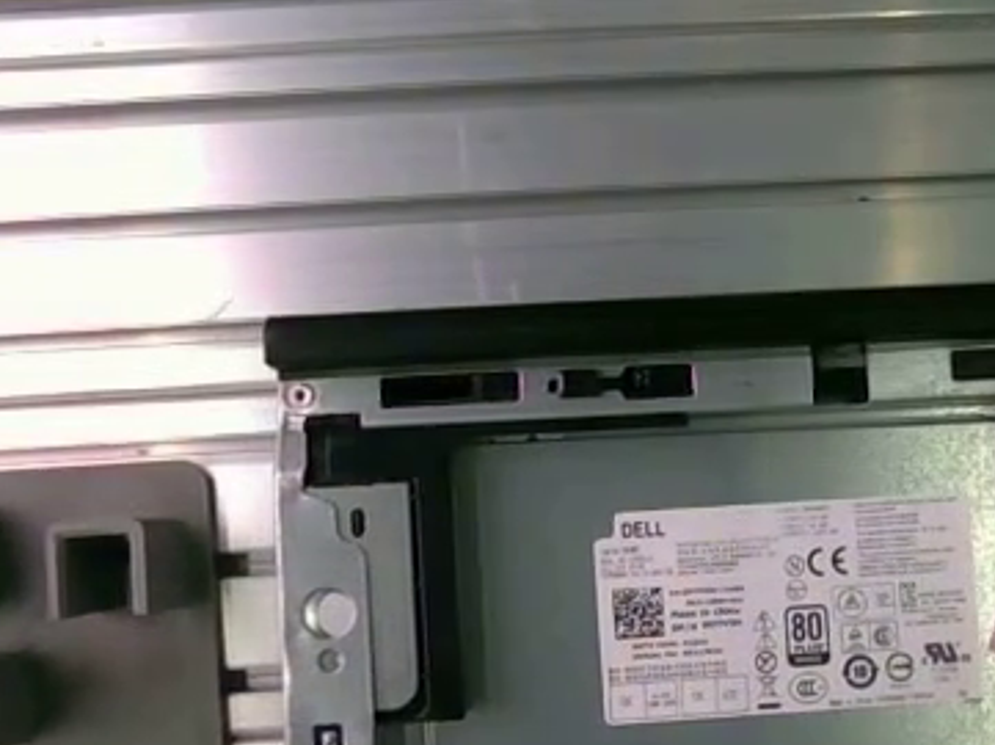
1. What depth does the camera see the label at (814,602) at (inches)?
Roughly 8.7 inches.
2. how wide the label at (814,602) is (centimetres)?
4.2 centimetres, roughly.
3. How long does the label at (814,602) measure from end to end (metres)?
Estimated 0.077 metres.
